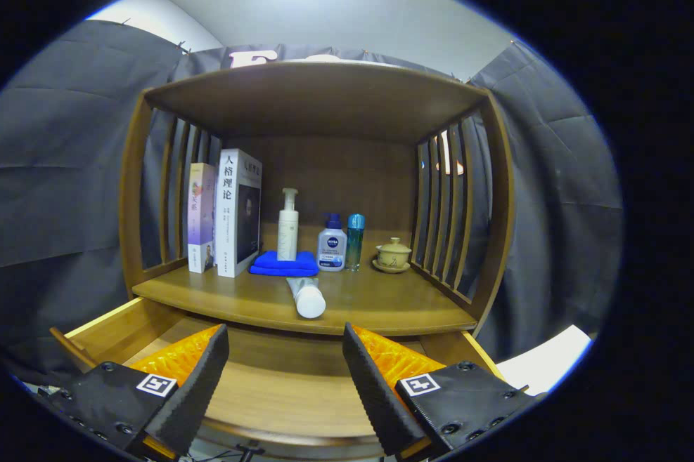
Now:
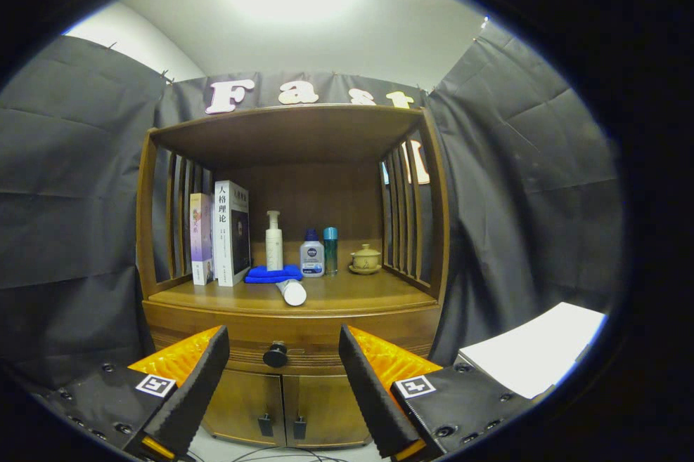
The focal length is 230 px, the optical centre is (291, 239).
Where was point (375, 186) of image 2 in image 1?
[412, 172]
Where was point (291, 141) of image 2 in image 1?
[318, 107]
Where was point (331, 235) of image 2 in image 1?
[357, 224]
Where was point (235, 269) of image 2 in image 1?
[239, 257]
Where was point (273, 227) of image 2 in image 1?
[289, 208]
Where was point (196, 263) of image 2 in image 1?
[193, 247]
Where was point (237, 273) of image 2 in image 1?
[241, 261]
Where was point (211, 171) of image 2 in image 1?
[221, 140]
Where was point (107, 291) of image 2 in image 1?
[103, 268]
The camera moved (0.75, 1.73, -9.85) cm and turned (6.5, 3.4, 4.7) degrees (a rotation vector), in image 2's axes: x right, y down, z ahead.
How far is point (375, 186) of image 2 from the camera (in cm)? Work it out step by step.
Match in image 1: (412, 172)
Lens distortion: too large to triangulate
Depth by eye ≈ 68.9 cm
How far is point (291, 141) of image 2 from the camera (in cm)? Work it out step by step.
Match in image 1: (318, 107)
Lens distortion: too large to triangulate
Depth by eye ≈ 51.1 cm
